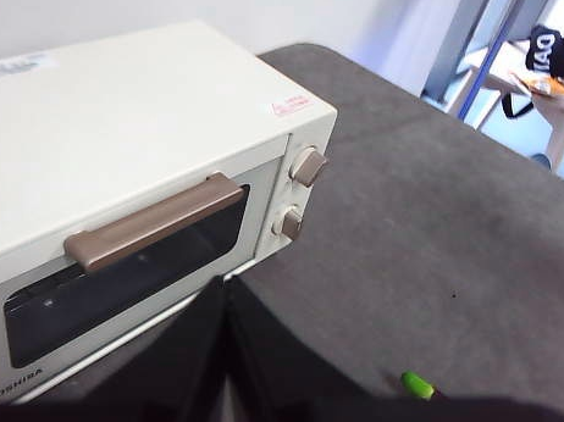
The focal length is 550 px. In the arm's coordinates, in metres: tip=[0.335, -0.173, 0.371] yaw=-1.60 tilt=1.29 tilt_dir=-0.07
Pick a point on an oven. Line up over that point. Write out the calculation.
Oven: at (81, 151)
Spot straight below the gripper: below the image
Gap right in the image ≈ -0.088 m
Gap up in the image ≈ 0.256 m
Image right, in the arm's axes = (cos(yaw), sin(yaw)) = (cos(-1.60), sin(-1.60)) = (-0.029, -1.000)
Image up, in the arm's axes = (-sin(yaw), cos(yaw)) = (1.000, -0.029)
Move = gap right · image right + gap up · image up = -0.088 · (-0.029, -1.000) + 0.256 · (1.000, -0.029) = (0.259, 0.081) m
New position = tip + move = (0.335, -0.173) + (0.259, 0.081) = (0.594, -0.092) m
Distance to move = √(0.259² + 0.081²) = 0.271 m
Lined up before moving (within 0.02 m)? 0.271 ≥ 0.02, so no
